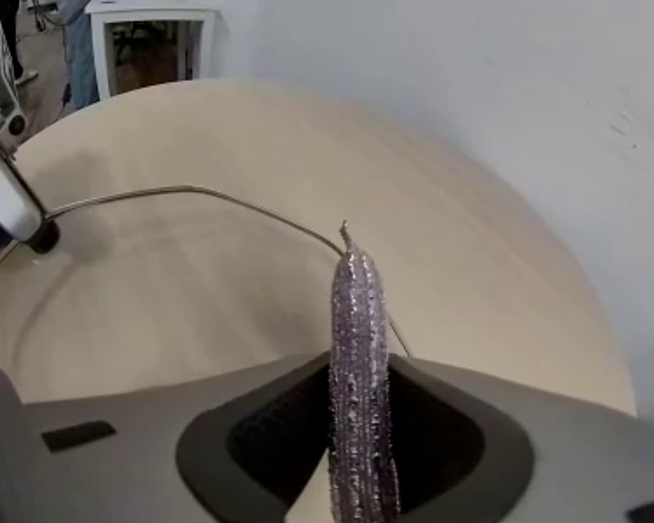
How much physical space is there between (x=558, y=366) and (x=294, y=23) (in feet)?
4.426

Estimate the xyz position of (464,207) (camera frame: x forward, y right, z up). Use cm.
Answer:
(41.4, 23.9, 9.0)

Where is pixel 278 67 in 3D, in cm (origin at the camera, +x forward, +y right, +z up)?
(102.7, -25.2, 88.8)

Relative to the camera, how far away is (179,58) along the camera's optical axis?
1.476m

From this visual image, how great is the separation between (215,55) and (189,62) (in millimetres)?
707

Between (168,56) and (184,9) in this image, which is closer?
(184,9)

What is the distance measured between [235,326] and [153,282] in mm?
86

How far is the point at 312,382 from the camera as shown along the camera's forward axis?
9.1 centimetres

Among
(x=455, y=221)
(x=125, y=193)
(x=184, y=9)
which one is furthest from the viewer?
(x=184, y=9)

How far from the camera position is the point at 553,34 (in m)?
0.290

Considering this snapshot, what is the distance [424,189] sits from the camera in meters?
0.413

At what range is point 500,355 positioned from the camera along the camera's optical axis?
0.853 feet

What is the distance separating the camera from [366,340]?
95 millimetres

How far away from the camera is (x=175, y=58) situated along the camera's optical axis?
1.894 metres

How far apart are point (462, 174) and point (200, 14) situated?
1.344 meters

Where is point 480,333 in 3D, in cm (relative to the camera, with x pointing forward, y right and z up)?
(27.2, 17.1, -8.8)

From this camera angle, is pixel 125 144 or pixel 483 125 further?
pixel 483 125

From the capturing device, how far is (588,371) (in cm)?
27.2

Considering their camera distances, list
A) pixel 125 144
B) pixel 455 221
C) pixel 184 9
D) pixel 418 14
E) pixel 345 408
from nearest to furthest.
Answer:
pixel 345 408 → pixel 125 144 → pixel 455 221 → pixel 418 14 → pixel 184 9

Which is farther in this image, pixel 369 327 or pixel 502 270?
pixel 502 270

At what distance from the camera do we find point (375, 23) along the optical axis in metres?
0.589

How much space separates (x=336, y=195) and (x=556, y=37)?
567 mm

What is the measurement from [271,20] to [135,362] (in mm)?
1418
